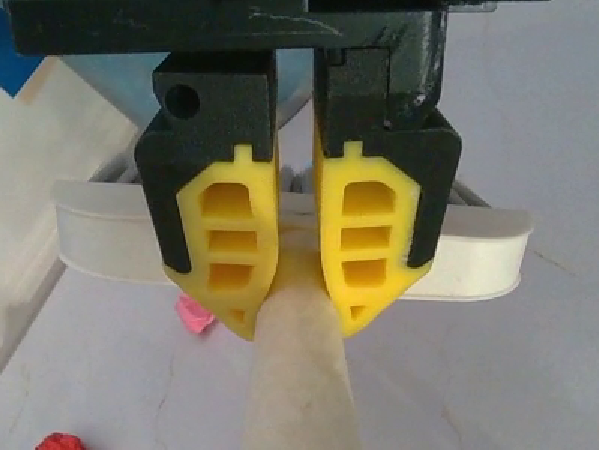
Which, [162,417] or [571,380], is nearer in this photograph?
[571,380]

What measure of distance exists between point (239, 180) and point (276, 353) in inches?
1.37

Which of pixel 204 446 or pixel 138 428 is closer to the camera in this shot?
pixel 204 446

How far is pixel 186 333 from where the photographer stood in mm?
448

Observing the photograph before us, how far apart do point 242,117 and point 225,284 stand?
0.045 metres

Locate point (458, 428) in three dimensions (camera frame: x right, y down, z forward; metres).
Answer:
(0.082, 0.105, 0.296)

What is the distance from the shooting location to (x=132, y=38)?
0.315 ft

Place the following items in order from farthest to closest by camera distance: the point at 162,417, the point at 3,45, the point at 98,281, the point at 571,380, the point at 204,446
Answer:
the point at 3,45, the point at 98,281, the point at 162,417, the point at 204,446, the point at 571,380

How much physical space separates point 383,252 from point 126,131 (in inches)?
25.14

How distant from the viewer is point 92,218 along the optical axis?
177 mm

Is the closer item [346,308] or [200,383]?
[346,308]

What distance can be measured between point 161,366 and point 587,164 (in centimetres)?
32.3

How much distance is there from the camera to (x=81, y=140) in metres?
0.666

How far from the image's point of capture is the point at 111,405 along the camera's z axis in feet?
1.450

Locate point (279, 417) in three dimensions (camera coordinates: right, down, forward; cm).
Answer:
(-0.3, 3.2, 9.7)

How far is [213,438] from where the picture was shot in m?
0.372

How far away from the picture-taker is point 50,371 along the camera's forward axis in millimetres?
511

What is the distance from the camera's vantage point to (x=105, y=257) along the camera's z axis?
0.181 metres

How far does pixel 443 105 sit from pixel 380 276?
35.0 cm

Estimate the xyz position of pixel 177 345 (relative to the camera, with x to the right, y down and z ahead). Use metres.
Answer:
(-0.093, 0.092, 0.445)

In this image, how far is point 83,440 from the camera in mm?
435

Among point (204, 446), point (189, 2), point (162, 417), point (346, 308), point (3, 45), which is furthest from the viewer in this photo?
point (3, 45)

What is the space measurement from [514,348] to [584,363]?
0.036m
